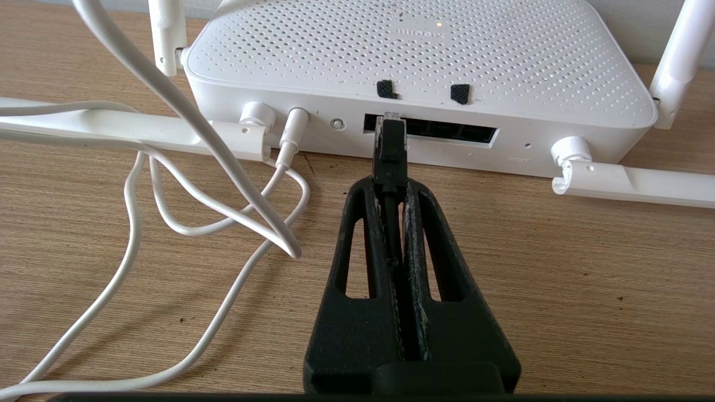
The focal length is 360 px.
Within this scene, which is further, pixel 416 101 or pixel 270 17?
pixel 270 17

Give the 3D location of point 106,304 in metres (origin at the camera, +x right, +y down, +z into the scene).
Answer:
(-0.084, 0.034, 0.122)

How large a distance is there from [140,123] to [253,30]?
0.06 m

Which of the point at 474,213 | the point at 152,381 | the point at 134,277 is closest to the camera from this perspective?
the point at 152,381

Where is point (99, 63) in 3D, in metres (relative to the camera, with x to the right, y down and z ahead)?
(-0.137, -0.075, 0.194)

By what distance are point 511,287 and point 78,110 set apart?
172 mm

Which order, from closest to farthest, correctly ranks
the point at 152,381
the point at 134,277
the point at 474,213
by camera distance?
the point at 152,381 → the point at 134,277 → the point at 474,213

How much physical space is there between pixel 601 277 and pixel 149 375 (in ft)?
0.52

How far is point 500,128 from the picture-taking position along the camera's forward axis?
144 millimetres

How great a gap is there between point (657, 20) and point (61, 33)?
1.156ft

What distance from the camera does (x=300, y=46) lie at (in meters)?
0.15

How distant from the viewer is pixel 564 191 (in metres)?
0.14

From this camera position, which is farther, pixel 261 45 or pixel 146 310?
pixel 261 45

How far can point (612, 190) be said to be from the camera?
0.14 m

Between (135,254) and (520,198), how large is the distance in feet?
0.49

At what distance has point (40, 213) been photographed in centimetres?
13.9

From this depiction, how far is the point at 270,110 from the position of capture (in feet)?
0.47

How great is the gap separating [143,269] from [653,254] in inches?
7.62

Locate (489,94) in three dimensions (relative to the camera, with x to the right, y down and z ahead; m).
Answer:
(0.052, -0.043, 0.143)

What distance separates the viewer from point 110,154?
157 millimetres

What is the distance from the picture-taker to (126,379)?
4.21 inches

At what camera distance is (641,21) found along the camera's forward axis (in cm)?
22.5
